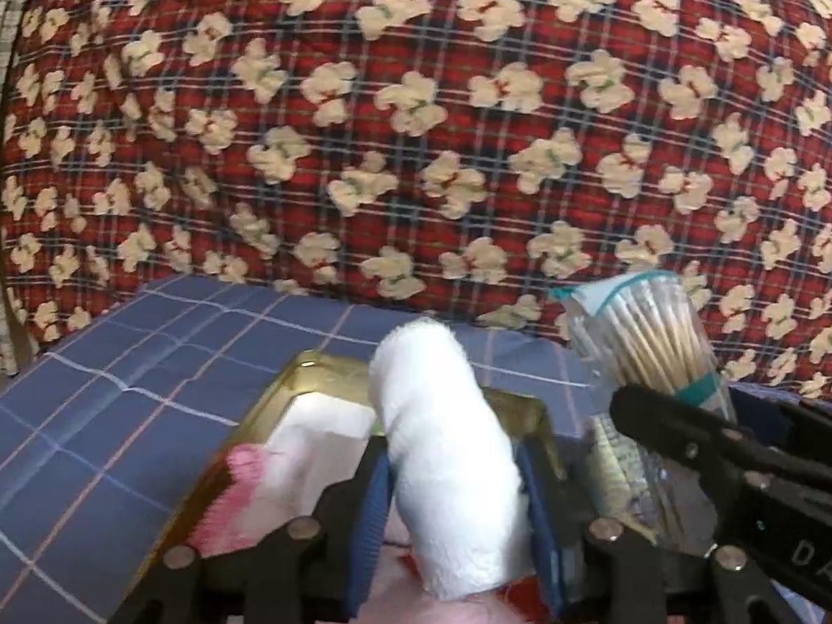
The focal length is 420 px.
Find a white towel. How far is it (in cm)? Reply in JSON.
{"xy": [457, 489], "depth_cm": 9.3}
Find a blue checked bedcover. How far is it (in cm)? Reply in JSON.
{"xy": [172, 385], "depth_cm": 30.5}
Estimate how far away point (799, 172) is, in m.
0.410
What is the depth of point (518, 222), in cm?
46.0
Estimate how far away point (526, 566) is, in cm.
8.8
